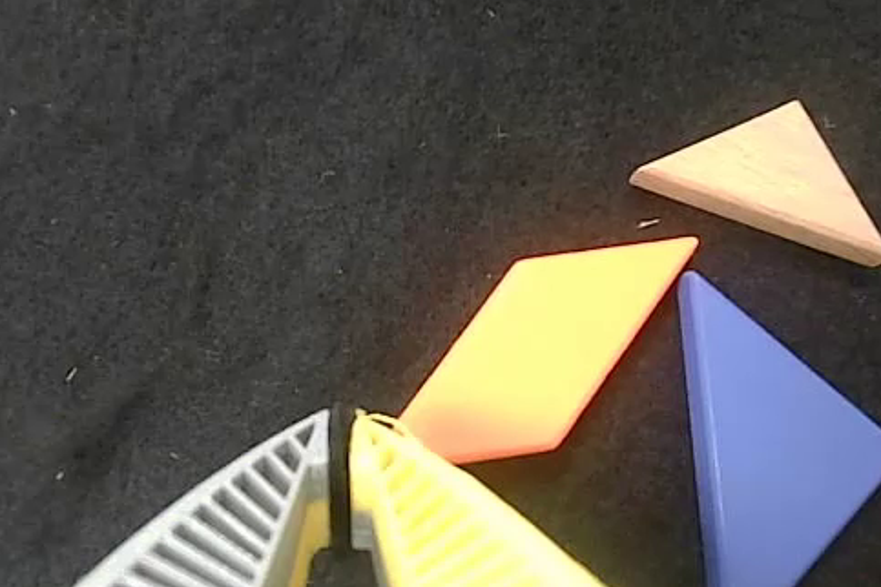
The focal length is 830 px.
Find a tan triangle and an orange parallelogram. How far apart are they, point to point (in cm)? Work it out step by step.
Tan triangle: at (766, 179), depth ≈ 15.5 cm
Orange parallelogram: at (548, 349), depth ≈ 14.7 cm
Offset across the image ≈ 5.3 cm
Depth offset = 15.5 - 14.7 = 0.8 cm
Distance = √(offset across the image² + depth offset²) = √(5.3² + 0.8²) = 5.4 cm
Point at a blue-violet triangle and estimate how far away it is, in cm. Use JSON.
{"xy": [766, 440], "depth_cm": 14.3}
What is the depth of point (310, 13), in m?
0.17
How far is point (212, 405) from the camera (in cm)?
15.7
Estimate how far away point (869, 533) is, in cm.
14.7
